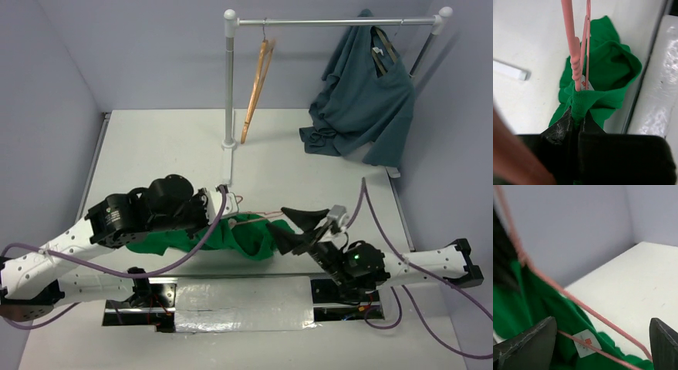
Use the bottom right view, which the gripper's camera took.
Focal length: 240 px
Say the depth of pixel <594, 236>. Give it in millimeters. 933 mm.
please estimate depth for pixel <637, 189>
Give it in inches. I'd say 36.1 in.
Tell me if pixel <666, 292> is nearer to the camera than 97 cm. Yes.
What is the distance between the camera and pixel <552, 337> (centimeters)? I'd say 14.2 cm.
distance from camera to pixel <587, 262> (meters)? Pixel <587, 262> sits about 0.938 m away.
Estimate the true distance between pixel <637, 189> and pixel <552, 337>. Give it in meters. It's about 0.889 m.
